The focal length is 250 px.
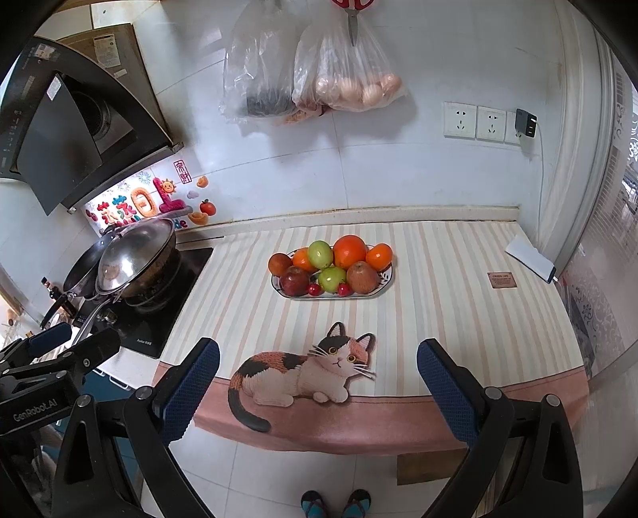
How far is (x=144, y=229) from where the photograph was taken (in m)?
0.597

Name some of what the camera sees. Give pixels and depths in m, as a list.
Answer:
- green apple (320, 254): 0.515 m
- smaller orange (379, 256): 0.503 m
- striped counter mat (459, 319): 0.430 m
- oval patterned plate (385, 279): 0.516 m
- reddish-brown apple (362, 277): 0.476 m
- brownish fruit (280, 264): 0.549 m

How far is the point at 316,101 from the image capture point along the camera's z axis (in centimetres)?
39.0

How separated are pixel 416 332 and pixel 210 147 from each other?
0.683 metres

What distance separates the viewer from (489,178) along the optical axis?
522 millimetres

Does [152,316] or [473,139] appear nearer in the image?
[473,139]

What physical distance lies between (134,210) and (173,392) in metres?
1.010

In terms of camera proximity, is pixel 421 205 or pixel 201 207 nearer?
pixel 421 205

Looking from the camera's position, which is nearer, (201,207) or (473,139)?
(473,139)

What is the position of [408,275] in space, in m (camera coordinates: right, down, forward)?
(0.210, 0.010, 0.536)

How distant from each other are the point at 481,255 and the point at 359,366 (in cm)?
41.7

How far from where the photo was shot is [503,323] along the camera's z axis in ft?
1.292

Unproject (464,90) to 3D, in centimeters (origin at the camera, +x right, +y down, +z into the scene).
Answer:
(33.6, -41.2, 37.2)

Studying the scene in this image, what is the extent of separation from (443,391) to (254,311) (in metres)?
0.508

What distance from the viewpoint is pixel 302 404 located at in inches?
15.11

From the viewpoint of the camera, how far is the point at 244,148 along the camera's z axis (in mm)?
576

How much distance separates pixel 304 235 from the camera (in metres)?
0.714

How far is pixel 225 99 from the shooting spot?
35.6cm
